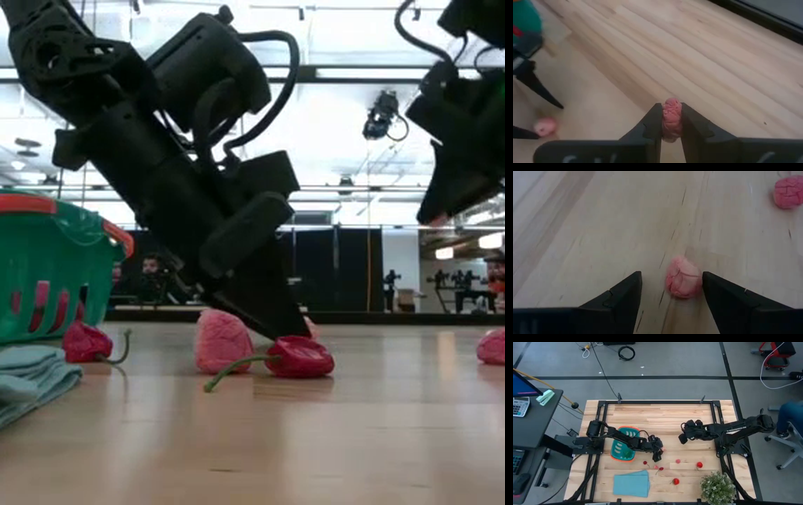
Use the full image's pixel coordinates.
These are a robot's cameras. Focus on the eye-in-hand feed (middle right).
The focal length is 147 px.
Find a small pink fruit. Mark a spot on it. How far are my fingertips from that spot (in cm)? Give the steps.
Where the fingertips would meet: pixel (672, 279), depth ≈ 11.0 cm
Small pink fruit: pixel (683, 278), depth ≈ 10.0 cm
Ahead = object depth - fingertip depth = 10.0 - 11.0 = -1.0 cm
Right of the fingertips ≈ 0.6 cm
Down from the fingertips ≈ -0.2 cm
Total distance = √(ahead² + right² + down²) = √((-1.0)² + 0.6² + (-0.2)²) = 1.2 cm
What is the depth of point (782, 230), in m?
0.130
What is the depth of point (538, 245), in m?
0.117
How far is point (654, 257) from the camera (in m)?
0.116
